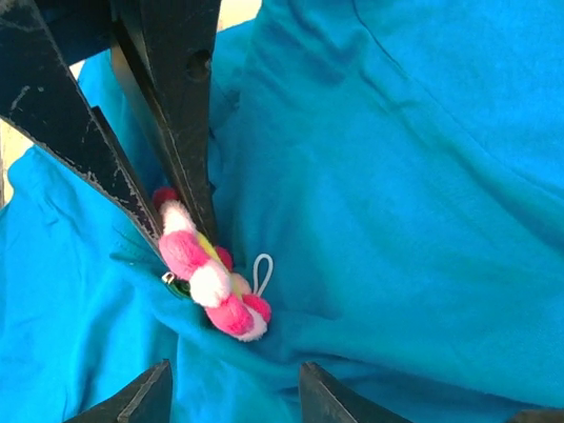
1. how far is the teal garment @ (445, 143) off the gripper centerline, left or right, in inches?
Right: 3.0in
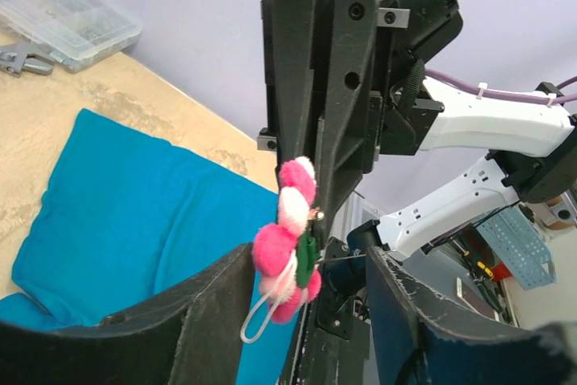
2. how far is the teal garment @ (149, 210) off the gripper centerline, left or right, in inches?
Left: 9.8in
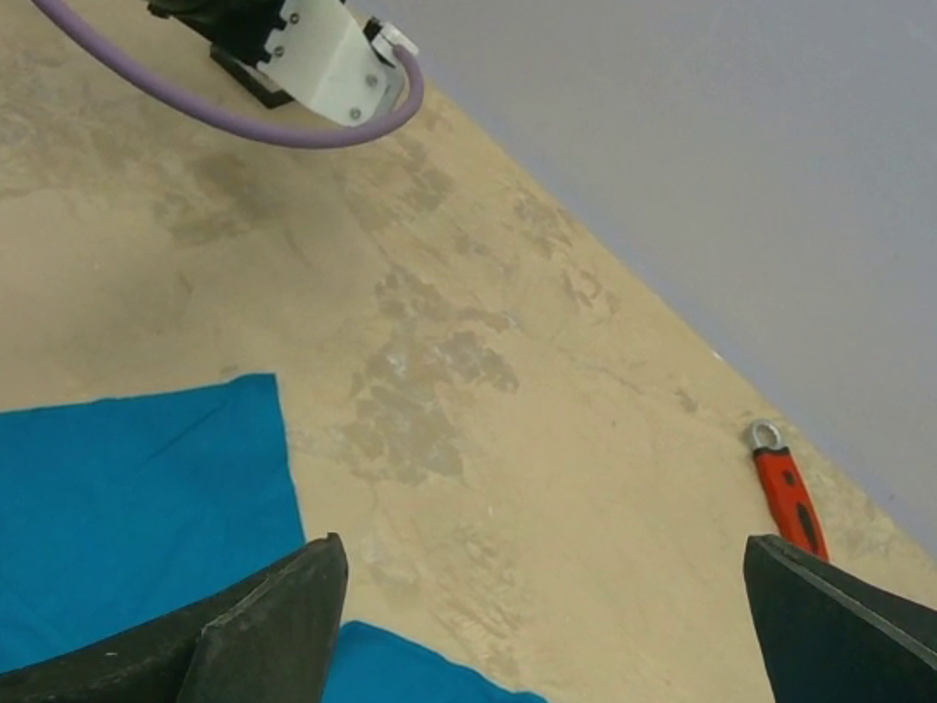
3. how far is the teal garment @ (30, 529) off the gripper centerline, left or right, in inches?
Left: 10.2in
